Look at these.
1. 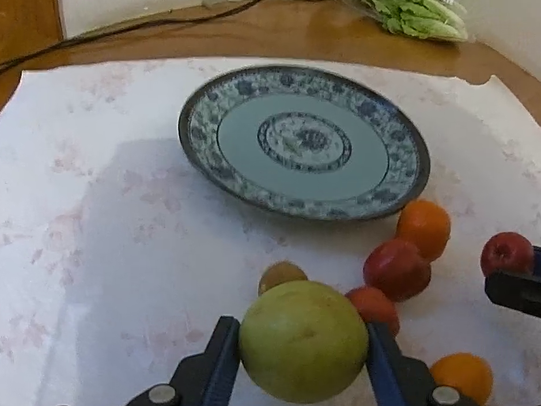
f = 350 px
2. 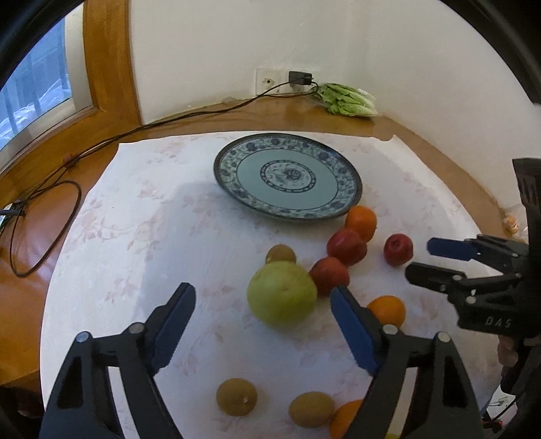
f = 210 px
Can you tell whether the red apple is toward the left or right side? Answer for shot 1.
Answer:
right
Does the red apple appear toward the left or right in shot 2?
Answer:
right
